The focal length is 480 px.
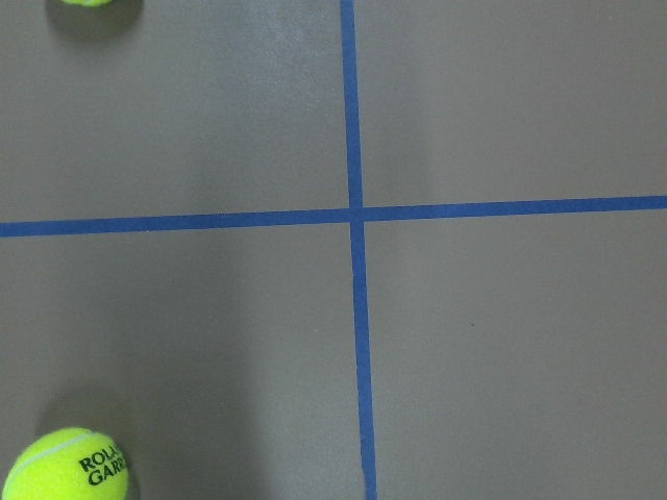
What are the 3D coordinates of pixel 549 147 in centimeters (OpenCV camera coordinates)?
(16.1, -7.5, 35.8)

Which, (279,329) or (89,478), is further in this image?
(279,329)

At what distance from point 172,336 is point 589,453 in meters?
0.315

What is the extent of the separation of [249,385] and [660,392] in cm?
30.4

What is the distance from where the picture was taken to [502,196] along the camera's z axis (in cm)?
35.5

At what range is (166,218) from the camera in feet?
1.116

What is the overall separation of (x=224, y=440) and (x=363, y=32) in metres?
0.310

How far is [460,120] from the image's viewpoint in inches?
13.97

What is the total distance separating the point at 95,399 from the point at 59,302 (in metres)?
0.072

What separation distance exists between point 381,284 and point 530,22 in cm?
22.7

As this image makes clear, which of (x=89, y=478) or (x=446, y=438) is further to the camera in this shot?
(x=446, y=438)

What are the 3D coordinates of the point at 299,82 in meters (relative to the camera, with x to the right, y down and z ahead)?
(-0.025, -0.120, 0.349)

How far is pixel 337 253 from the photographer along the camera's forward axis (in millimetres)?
347

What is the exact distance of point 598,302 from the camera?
35.7cm

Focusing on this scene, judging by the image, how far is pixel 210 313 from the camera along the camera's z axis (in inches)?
13.39

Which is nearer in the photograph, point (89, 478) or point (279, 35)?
point (89, 478)

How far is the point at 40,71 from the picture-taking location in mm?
338

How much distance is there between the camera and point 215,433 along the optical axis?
33.8 cm

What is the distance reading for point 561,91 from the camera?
14.18 inches

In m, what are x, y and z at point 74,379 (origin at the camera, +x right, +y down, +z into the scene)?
(-0.180, 0.091, 0.333)

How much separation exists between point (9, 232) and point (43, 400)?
0.119m
